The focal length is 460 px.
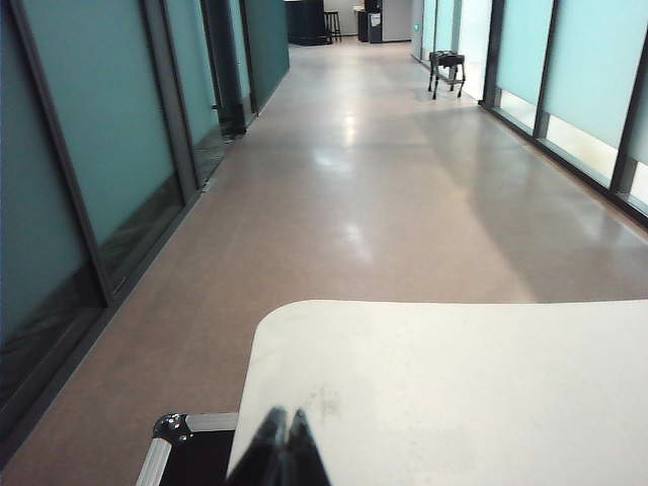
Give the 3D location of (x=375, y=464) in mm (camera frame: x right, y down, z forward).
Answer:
(25, 129, 270)

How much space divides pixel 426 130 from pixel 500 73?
860 millimetres

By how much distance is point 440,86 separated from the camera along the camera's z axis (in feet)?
18.220

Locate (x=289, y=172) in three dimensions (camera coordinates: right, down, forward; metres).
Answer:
(-0.292, -0.481, 3.078)

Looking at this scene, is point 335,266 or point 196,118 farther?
point 196,118

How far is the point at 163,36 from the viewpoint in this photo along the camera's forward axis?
231.3cm

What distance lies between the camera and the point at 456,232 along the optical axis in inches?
87.00

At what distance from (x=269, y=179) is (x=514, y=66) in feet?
7.363

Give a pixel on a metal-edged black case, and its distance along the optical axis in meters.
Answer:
(183, 450), 0.571 meters

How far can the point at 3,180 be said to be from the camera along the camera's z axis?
1.198 metres

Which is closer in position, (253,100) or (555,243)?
(555,243)

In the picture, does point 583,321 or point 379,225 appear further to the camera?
point 379,225

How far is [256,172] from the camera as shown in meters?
3.106

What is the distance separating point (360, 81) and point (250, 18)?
5.689 ft

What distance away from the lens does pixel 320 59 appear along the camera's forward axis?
709.2cm

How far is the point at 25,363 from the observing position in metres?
1.276

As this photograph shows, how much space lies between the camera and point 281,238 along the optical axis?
2221mm

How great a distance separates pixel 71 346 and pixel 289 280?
788 mm
